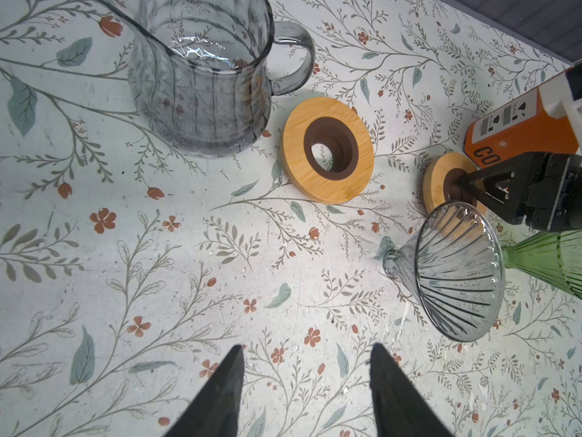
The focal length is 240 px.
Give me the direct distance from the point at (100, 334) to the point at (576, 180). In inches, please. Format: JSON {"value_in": 16}
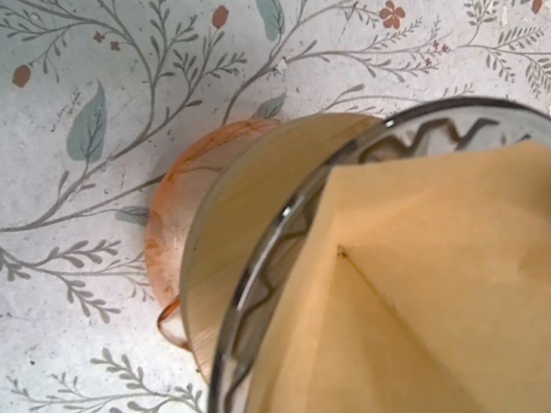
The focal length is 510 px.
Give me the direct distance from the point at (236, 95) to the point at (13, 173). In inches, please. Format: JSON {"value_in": 4}
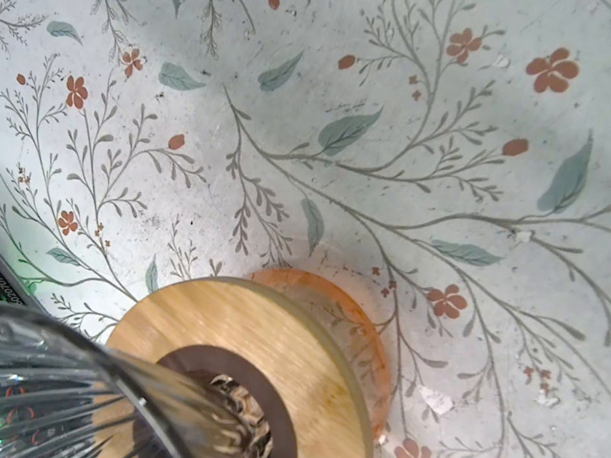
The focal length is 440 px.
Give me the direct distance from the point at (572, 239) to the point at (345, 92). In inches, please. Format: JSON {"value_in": 5}
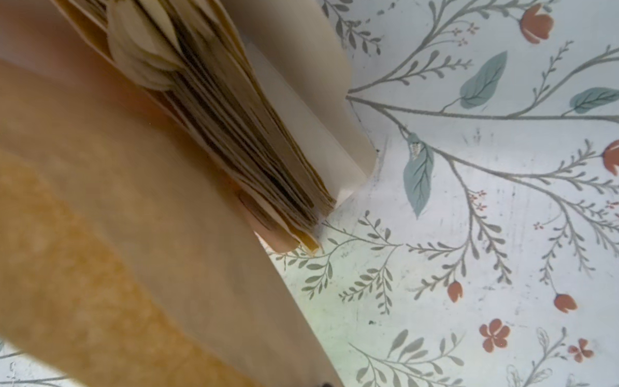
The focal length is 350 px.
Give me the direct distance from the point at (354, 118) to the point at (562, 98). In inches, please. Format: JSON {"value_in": 4}
